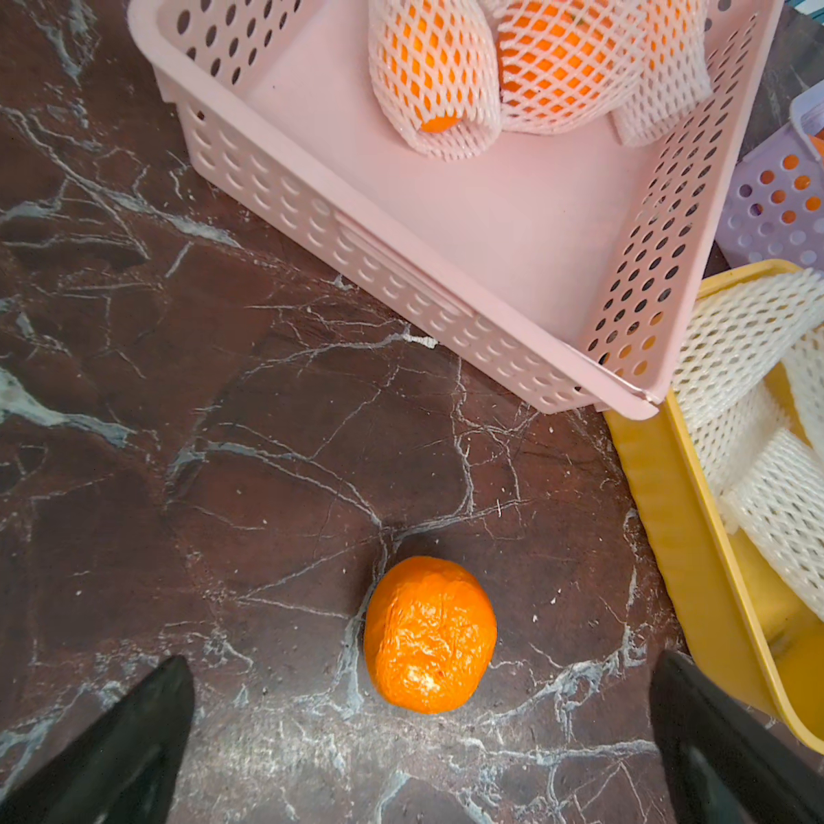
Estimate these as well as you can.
Which way should the smooth yellow tray located at (800, 688) slide to get farther from the centre of the photo, left or right? right
If you counted objects on each side of the photo's vertical midline, which side's count, left or right, would include the pink basket located at (539, 247)? right
